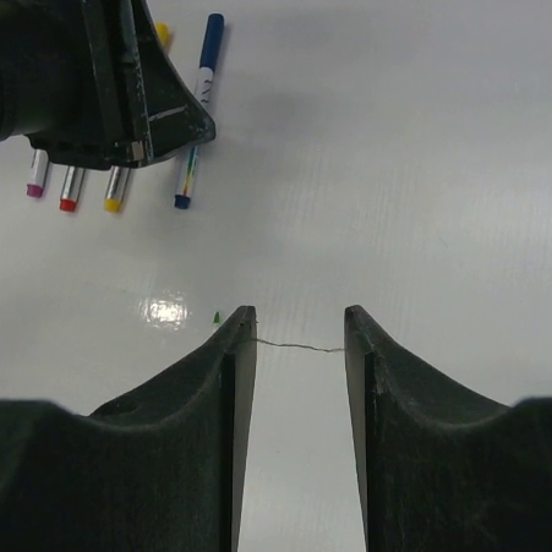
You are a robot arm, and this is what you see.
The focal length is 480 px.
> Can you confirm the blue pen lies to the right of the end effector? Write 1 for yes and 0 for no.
0
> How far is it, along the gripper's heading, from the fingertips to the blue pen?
Something like 26 cm.
